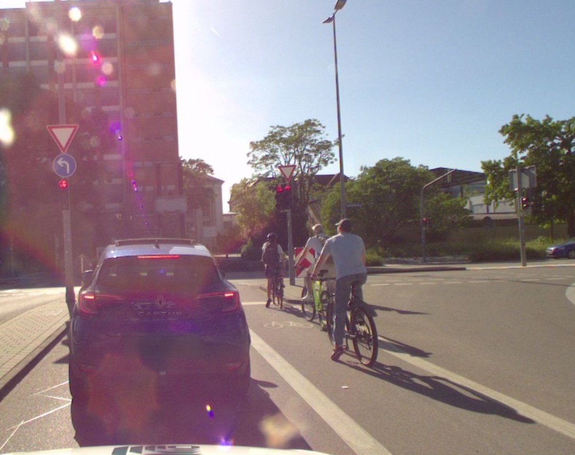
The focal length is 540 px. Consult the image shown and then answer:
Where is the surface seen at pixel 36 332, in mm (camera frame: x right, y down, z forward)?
(-4101, 1692, 8037)

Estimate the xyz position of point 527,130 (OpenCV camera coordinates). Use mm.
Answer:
(18704, -7901, 51798)

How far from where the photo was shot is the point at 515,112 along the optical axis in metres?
52.8

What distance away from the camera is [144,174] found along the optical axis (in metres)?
77.1

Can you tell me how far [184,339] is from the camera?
16.1ft

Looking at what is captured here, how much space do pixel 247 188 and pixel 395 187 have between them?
3692 centimetres

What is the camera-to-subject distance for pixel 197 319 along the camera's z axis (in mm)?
4916

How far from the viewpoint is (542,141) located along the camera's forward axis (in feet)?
178

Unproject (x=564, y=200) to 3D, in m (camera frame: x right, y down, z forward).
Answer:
(20.56, -2.00, 49.57)

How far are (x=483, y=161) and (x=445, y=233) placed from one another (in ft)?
23.0

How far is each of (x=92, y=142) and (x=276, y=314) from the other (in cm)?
4557

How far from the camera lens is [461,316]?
11696mm

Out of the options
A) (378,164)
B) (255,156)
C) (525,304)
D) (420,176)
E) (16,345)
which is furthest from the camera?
(255,156)

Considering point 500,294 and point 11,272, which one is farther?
point 11,272

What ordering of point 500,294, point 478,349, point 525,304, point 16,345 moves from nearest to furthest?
1. point 16,345
2. point 478,349
3. point 525,304
4. point 500,294

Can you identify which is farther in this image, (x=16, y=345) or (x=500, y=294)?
(x=500, y=294)

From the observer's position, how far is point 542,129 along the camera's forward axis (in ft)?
170

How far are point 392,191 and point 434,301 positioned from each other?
32.2 metres

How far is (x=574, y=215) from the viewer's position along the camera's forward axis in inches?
2205

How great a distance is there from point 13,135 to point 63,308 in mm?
42115

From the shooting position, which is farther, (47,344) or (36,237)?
(36,237)

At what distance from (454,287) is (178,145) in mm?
66658

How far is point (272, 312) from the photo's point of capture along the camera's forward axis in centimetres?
1196
